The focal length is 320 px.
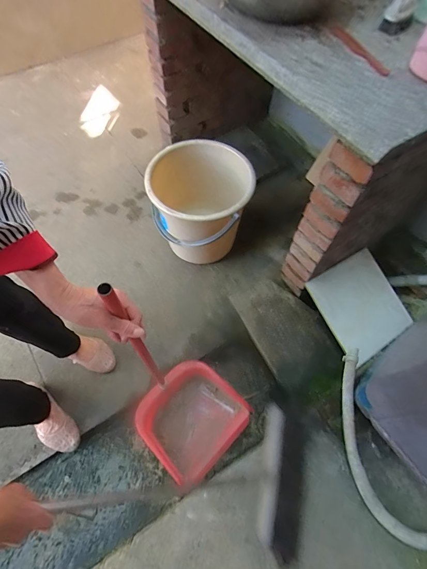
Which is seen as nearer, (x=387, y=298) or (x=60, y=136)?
(x=387, y=298)

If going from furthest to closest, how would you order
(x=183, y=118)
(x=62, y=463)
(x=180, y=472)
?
(x=183, y=118), (x=62, y=463), (x=180, y=472)

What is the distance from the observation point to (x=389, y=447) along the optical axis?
0.826 metres

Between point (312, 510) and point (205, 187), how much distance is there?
40.82 inches

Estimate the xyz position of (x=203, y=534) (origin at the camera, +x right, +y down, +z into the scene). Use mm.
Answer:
(-24, 589, 754)

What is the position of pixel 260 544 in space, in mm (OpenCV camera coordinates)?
(109, 609, 747)

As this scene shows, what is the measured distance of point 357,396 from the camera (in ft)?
2.736

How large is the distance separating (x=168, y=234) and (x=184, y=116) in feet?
2.065

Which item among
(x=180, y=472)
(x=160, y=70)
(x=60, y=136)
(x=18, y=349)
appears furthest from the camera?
(x=60, y=136)

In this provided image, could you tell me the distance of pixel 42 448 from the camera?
3.103 feet

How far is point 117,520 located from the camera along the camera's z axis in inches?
35.07

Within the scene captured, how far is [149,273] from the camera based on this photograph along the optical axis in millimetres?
1216

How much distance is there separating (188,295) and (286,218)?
1.756 feet

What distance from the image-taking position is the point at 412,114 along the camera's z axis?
2.125 feet

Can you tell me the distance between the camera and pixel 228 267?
4.071ft

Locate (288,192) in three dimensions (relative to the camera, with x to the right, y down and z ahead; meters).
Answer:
(0.334, -0.413, 1.430)

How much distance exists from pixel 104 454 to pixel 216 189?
955 millimetres

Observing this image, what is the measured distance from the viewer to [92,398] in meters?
1.005

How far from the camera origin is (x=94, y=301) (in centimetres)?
43.0

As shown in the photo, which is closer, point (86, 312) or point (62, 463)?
point (86, 312)

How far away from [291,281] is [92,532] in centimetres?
96.3

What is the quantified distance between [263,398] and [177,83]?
1191 millimetres

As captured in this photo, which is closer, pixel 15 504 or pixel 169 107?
pixel 15 504
